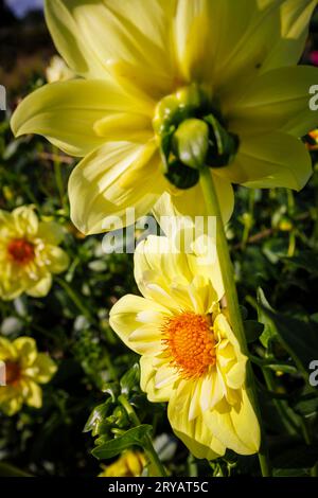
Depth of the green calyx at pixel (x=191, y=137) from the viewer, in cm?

Around 25.3 cm

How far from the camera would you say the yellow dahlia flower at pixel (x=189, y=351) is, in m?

Around 0.309 m

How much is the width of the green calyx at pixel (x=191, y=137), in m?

Around 0.020 m

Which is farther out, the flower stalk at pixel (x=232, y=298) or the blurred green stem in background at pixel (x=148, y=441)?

The blurred green stem in background

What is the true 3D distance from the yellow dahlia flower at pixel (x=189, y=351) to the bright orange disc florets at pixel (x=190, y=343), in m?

Around 0.004 m

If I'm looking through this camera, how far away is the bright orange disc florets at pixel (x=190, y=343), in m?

Around 0.312 m

